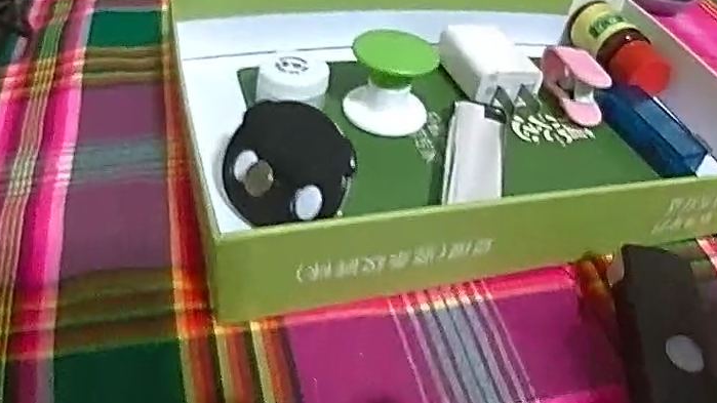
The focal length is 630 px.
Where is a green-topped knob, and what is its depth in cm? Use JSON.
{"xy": [390, 69], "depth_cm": 21.8}
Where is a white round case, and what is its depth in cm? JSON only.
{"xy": [292, 76], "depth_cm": 22.4}
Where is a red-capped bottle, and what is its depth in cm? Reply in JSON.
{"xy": [621, 43], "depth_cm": 28.4}
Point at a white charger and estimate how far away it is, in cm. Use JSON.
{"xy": [482, 58], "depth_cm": 25.5}
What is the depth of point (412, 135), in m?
0.24
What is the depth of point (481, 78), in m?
0.25
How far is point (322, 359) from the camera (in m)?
0.17
